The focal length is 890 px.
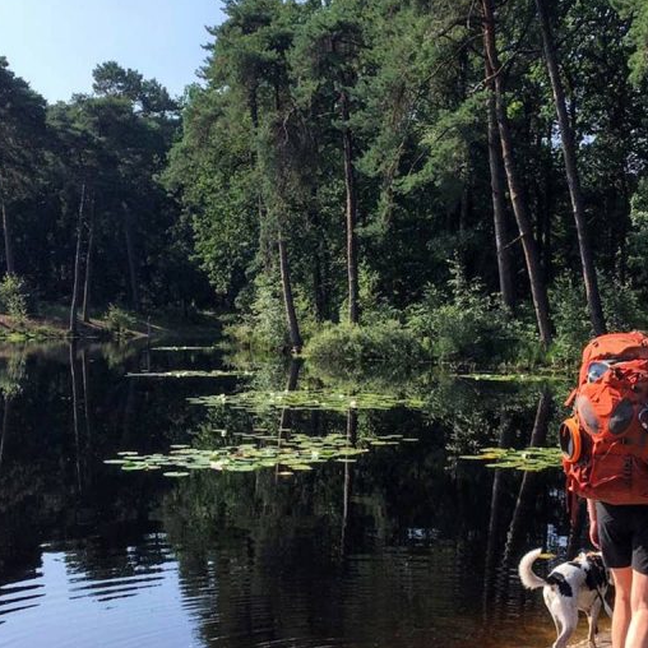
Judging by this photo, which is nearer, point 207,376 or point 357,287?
point 207,376

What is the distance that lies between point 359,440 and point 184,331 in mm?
49204

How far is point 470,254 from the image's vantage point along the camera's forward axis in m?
41.6

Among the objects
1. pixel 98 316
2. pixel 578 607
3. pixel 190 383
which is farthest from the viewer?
pixel 98 316

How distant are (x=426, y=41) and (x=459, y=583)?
1967 centimetres

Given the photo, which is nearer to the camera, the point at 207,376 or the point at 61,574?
the point at 61,574

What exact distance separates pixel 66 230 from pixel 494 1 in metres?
51.0

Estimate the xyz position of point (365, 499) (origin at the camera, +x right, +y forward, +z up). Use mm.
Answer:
(517, 11031, -2190)

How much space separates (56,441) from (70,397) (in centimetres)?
737

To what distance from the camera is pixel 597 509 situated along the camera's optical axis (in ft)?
15.7

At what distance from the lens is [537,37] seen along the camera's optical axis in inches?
1210

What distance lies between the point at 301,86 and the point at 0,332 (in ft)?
98.4

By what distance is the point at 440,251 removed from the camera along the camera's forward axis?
38.8 metres

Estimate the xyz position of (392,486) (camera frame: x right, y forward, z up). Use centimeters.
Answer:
(91, 1183, -218)

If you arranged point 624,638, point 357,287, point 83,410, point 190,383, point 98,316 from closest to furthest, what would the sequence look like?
point 624,638, point 83,410, point 190,383, point 357,287, point 98,316

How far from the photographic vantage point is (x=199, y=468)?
12.8m

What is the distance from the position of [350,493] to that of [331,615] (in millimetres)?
4512

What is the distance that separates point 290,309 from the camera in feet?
134

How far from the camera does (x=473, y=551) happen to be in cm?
878

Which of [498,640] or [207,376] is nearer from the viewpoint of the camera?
[498,640]

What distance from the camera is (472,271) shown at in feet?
142

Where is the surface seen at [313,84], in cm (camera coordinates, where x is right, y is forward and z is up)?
(-40, 3282, 875)

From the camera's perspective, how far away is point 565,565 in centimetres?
595
